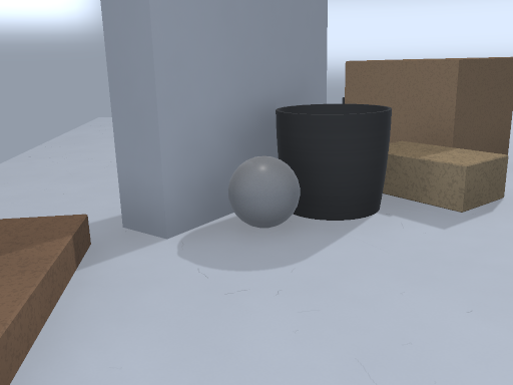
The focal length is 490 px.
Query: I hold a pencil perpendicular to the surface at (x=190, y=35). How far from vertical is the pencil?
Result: ~90°
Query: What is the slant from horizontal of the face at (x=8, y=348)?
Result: ~90°
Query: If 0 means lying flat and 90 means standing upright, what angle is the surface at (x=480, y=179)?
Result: ~90°
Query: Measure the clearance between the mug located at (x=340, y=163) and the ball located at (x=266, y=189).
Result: ~0.5 cm
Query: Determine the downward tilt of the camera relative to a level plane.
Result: ~15°
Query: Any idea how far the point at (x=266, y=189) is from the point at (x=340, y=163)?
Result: ~5.2 cm
